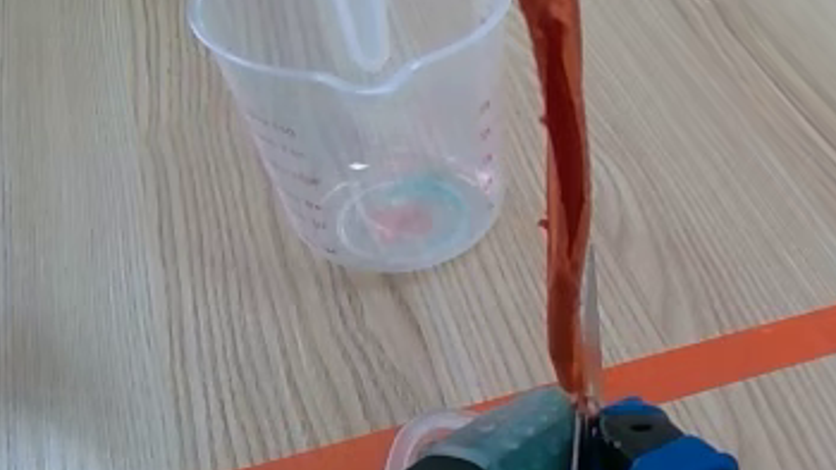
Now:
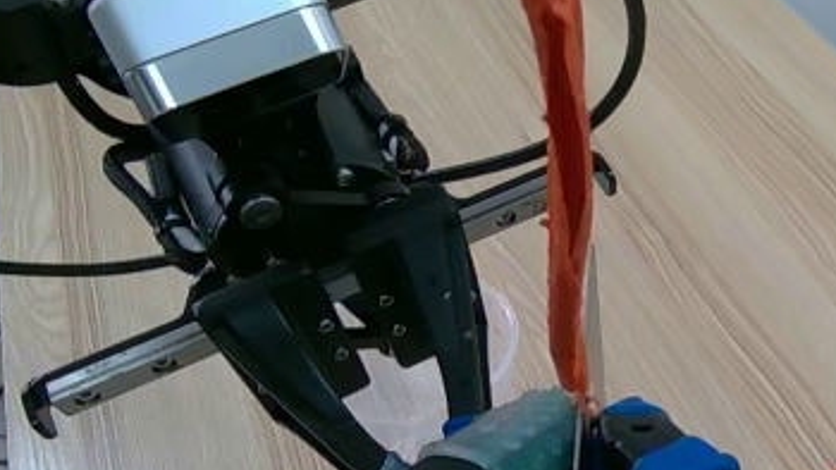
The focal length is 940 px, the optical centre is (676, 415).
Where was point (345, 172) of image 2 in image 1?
out of view
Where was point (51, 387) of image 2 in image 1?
out of view
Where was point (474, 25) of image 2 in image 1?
out of view
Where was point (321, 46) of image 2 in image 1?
out of view
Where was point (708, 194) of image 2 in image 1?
out of view
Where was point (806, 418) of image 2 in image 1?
out of view
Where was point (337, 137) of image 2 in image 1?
out of view
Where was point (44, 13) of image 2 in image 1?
out of view
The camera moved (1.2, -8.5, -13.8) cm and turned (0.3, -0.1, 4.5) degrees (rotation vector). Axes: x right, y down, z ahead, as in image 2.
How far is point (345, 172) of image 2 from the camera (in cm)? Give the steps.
Match in image 1: out of view, so can't triangulate
Estimated depth ≈ 23.9 cm
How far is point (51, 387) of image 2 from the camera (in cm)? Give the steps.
Match in image 1: out of view, so can't triangulate
Estimated depth ≈ 23.5 cm
